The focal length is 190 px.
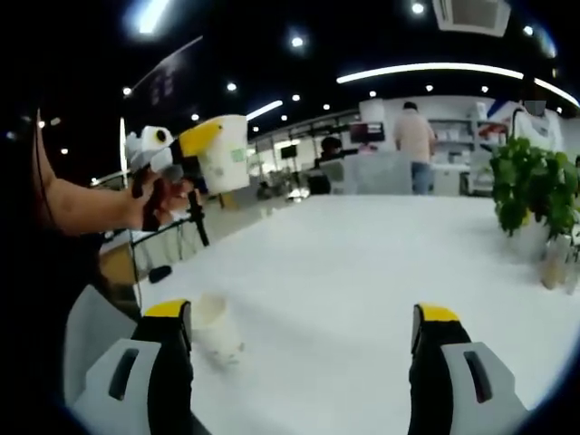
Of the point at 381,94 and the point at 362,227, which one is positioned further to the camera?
the point at 381,94

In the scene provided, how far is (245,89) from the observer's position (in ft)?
10.52

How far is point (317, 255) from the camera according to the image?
1.709 feet

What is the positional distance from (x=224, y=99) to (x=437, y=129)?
505.1cm

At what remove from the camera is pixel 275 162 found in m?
5.82

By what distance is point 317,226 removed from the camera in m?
0.74

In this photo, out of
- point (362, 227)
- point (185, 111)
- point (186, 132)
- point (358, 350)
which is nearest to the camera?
point (186, 132)

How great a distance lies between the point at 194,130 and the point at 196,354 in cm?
33.3

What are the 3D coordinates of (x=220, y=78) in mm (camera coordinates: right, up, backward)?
(-1425, 2567, -2532)

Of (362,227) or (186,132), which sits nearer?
(186,132)

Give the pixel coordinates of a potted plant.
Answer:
(530,194)

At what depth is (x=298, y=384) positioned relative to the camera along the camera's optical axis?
17.8 centimetres

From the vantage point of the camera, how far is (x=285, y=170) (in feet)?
19.26

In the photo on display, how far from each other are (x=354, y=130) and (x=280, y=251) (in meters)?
2.81

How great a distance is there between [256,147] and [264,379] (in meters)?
6.24

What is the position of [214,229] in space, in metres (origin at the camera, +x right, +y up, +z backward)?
(-1.908, -0.206, -3.992)

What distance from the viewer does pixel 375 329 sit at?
0.24 m

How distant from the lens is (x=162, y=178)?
0.22m
